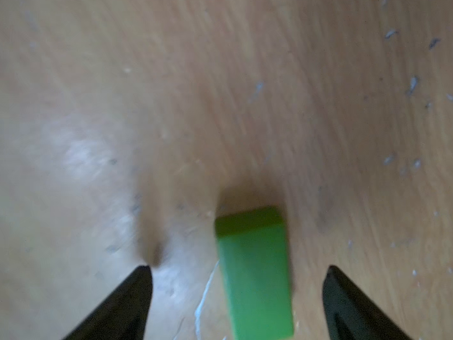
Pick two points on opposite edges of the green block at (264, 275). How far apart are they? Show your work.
Real size ≈ 2.9 cm
Edge pixels: (223, 281), (288, 272)
Size in the image = √((288 - 223)² + (281 - 272)²) = 66 px
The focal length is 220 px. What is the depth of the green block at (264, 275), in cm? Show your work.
Depth = focal length × real size / size in the image = 220 × 2.9 / 66 = 9.7 cm
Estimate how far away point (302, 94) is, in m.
0.09
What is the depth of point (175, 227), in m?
0.10
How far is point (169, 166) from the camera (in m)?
0.09
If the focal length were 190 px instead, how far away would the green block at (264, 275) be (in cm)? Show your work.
Depth = focal length × real size / size in the image = 190 × 2.9 / 66 = 8.3 cm
